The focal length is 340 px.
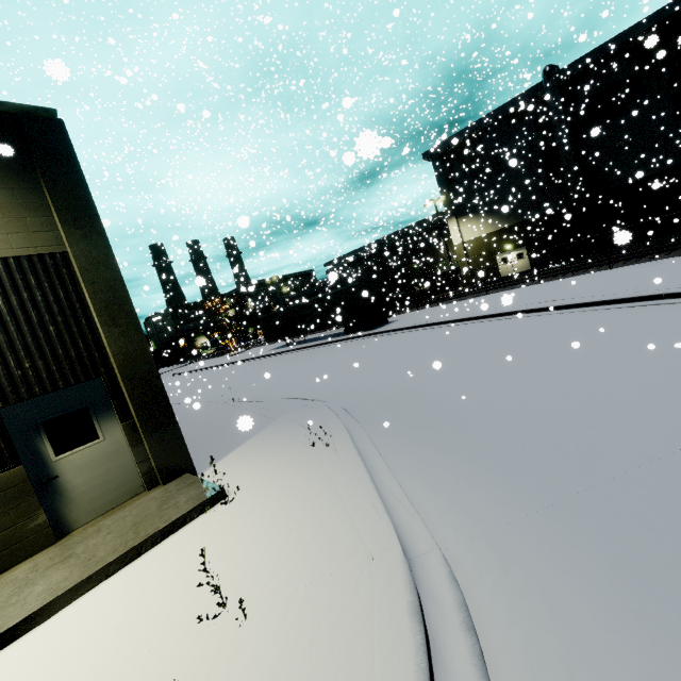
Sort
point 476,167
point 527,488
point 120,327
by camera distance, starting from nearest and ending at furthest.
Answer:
point 527,488, point 120,327, point 476,167

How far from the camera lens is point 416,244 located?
53.3 m

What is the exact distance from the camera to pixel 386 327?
24141mm

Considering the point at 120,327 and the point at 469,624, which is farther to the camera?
the point at 120,327

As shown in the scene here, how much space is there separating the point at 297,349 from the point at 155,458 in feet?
73.3

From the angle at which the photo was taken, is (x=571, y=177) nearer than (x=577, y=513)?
No

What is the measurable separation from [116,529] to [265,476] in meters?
2.53

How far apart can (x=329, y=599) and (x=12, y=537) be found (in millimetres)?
5767

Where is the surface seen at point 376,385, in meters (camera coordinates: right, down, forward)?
(1.17, 1.48, 11.17)

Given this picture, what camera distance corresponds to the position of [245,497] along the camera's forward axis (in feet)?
19.2

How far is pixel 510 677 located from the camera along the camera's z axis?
2502 millimetres

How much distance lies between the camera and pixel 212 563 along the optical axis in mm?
4387

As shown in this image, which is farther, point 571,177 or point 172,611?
point 571,177

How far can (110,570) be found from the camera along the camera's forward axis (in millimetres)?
4801

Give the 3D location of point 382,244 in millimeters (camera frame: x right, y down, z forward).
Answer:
(7090, -16244, 57438)

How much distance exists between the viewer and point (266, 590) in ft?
12.0

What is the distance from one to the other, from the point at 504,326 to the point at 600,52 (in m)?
28.8

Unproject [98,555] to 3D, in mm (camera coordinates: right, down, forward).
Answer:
(-3602, 3206, 5066)

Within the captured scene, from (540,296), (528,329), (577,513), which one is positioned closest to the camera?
(577,513)

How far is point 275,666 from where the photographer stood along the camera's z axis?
283 cm

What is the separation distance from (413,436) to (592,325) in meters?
7.63

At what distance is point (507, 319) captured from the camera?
15.1m

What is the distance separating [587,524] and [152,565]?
18.0ft
